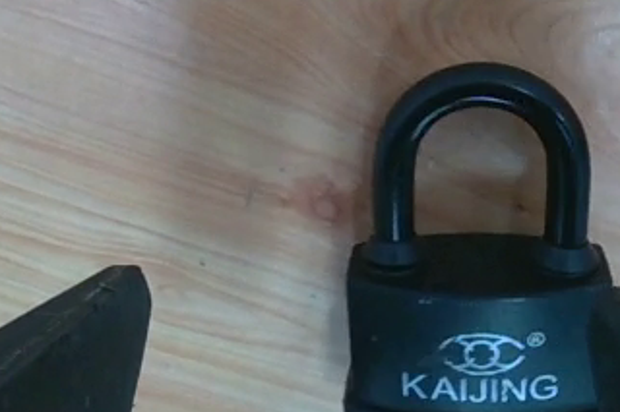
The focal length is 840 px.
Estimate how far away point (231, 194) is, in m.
0.18
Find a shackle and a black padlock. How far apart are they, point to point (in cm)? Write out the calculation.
Shackle: at (500, 86), depth ≈ 15.6 cm
Black padlock: at (471, 411), depth ≈ 16.6 cm
Gap across the image ≈ 6.3 cm
Depth gap = 16.6 − 15.6 = 1.0 cm
Total distance = √(gap across the image² + depth gap²) = √(6.3² + 1.0²) = 6.4 cm
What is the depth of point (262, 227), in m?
0.18
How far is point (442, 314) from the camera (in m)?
0.16
